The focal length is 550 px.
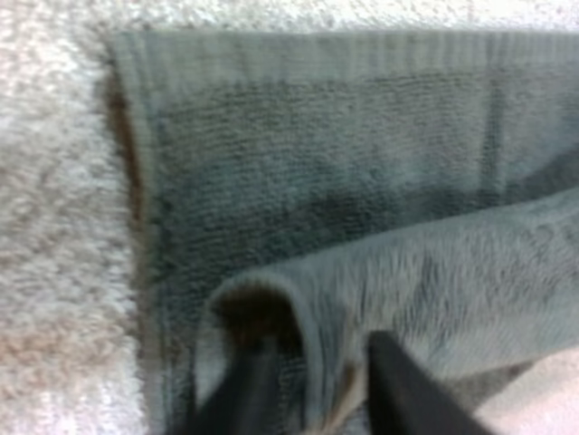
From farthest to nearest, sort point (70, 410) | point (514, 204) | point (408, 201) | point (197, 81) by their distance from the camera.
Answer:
point (514, 204) → point (408, 201) → point (70, 410) → point (197, 81)

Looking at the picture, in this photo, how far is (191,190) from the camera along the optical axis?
105 mm

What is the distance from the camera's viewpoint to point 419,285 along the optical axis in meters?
0.134

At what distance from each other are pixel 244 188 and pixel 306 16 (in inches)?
2.23

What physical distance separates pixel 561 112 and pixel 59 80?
0.160 m

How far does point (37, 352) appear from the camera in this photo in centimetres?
11.4

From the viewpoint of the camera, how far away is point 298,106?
0.119 m

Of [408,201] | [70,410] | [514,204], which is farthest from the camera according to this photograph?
[514,204]

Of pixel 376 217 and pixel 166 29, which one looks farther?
pixel 376 217

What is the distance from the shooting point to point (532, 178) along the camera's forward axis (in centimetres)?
18.4

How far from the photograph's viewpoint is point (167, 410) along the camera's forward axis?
11.2cm

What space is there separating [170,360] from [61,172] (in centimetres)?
4.3

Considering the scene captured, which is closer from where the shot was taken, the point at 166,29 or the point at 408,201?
the point at 166,29

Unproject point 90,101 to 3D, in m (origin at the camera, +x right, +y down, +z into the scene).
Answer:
(-0.042, -0.025, 0.111)

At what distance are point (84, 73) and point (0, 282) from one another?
0.143ft

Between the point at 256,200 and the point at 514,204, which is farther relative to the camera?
the point at 514,204

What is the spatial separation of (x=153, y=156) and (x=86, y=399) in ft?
0.201

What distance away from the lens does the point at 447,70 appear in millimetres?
146

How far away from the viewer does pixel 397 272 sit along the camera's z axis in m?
0.129

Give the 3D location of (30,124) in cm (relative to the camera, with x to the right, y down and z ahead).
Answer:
(-5.1, -1.9, 10.4)

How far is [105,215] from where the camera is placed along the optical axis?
11.8cm

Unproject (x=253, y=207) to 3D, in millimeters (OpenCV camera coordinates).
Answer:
(-10, -4, 115)

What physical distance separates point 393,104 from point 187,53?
0.169ft
